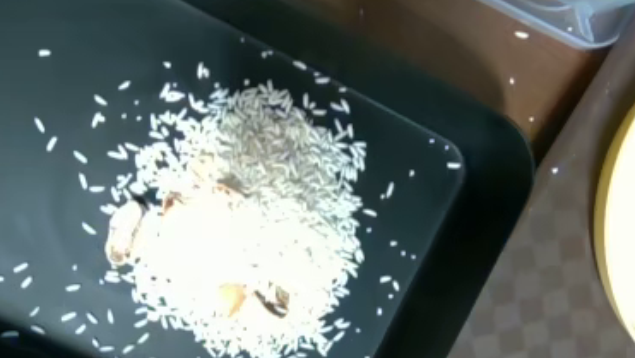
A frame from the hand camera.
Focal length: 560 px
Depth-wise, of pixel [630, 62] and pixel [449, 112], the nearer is pixel [449, 112].
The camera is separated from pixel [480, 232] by 0.249 meters.
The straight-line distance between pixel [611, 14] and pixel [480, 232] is 0.117 meters.
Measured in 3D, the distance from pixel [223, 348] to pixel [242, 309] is 0.021 meters.
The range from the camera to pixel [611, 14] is 0.270 meters.
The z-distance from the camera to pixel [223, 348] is 0.245 meters.
